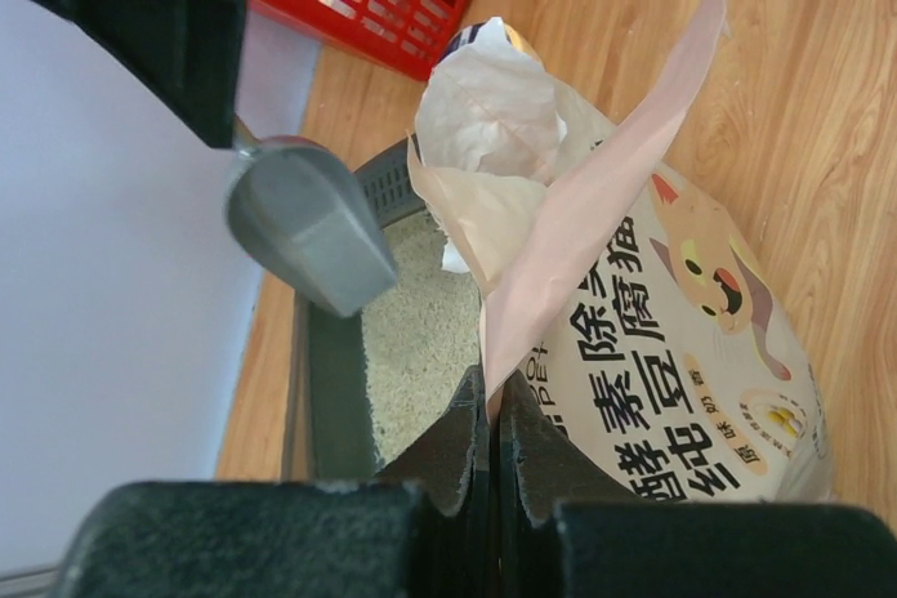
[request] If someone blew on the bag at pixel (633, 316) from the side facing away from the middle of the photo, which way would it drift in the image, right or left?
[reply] Left
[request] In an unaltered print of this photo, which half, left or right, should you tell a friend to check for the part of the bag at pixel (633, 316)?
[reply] Right
